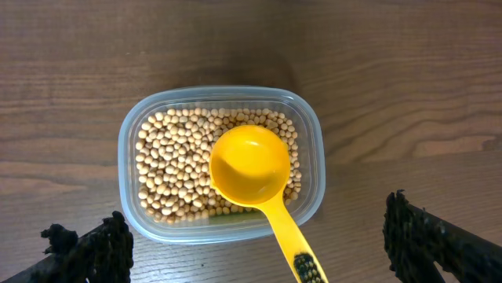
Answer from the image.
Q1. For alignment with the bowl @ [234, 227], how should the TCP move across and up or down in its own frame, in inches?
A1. Shift 0.5 in left and 3.0 in down.

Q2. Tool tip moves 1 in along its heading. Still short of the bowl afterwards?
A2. Yes

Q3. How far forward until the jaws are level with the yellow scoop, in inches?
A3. Something like 4.5 in.

